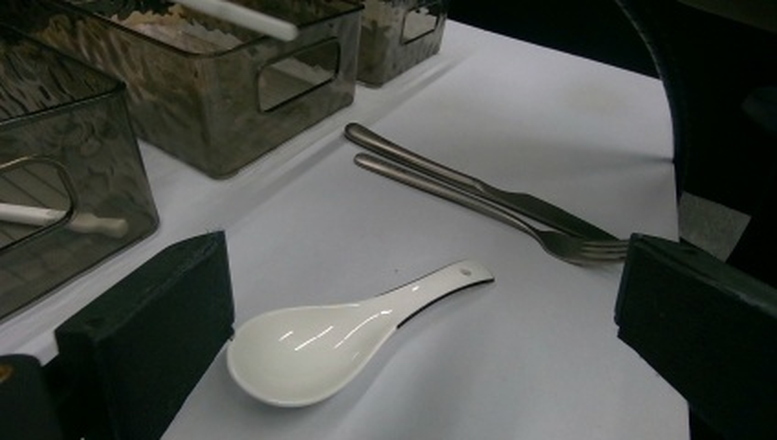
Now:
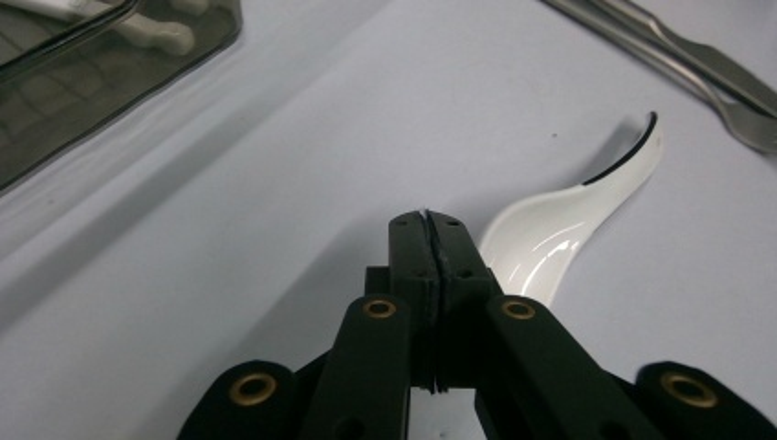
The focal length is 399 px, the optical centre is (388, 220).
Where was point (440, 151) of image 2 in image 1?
[299, 292]
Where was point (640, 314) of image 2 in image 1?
[466, 405]
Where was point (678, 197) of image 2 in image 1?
[503, 305]
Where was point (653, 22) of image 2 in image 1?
[478, 184]
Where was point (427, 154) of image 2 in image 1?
[288, 295]
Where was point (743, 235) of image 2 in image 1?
[562, 330]
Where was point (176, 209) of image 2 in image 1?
hidden
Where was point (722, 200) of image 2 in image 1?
[543, 304]
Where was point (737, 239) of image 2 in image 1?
[557, 333]
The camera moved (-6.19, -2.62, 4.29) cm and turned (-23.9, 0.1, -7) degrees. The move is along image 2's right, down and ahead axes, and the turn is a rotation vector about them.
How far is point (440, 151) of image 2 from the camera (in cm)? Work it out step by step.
Match in image 1: (299, 292)
Lens distortion: small
With the camera's turn undone = (299, 292) rotated by (23.9, -0.1, 7) degrees = (299, 111)
Disparity in x = 299 − 440 = -141 px
Pixels from centre = 299 − 388 = -89 px
Depth = (focal length × move right − pixels from centre × move ahead) / disparity = (399 × (-6.19) − (-89) × 4.29) / (-141) = (-2469.81 − (-381.81)) / (-141) = -2088 / (-141) = 14.8 cm
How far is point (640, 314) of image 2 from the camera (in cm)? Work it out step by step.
Match in image 1: (466, 405)
Lens distortion: small
With the camera's turn undone = (466, 405) rotated by (23.9, -0.1, 7) degrees = (447, 234)
Disparity in x = 447 − 640 = -193 px
Pixels from centre = 447 − 388 = 59 px
Depth = (focal length × move right − pixels from centre × move ahead) / disparity = (399 × (-6.19) − 59 × 4.29) / (-193) = (-2469.81 − 253.11) / (-193) = -2722.92 / (-193) = 14.1 cm
